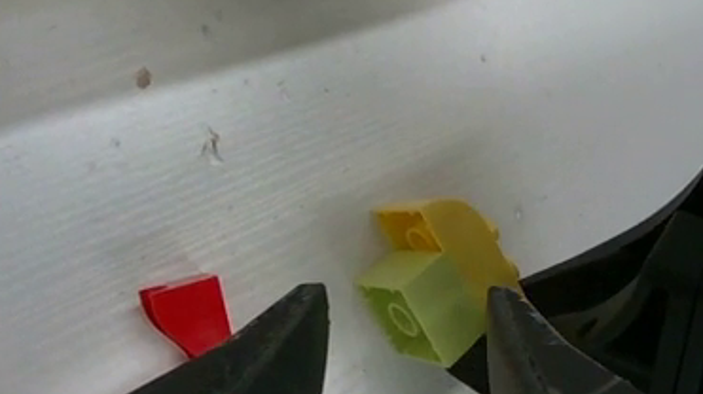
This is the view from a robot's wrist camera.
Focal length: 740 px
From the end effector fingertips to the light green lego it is 81 mm.
